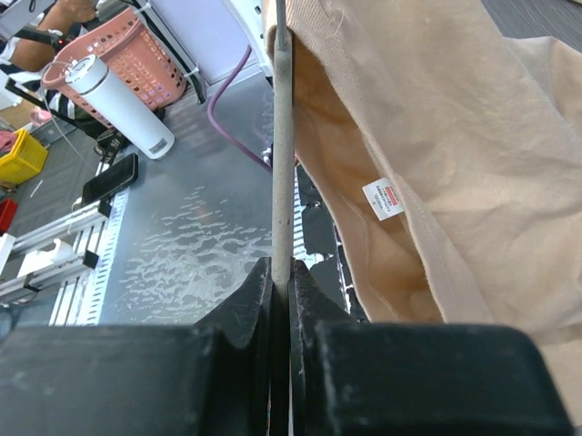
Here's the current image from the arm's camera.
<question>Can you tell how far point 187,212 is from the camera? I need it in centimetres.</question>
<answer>60.9 centimetres</answer>
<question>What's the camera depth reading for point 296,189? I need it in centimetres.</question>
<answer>52.6 centimetres</answer>
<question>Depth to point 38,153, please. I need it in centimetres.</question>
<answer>313.1 centimetres</answer>
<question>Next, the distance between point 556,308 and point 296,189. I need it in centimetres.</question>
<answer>34.3 centimetres</answer>
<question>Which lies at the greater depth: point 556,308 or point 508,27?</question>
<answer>Point 508,27</answer>
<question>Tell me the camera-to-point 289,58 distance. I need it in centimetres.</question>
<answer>12.6 centimetres</answer>
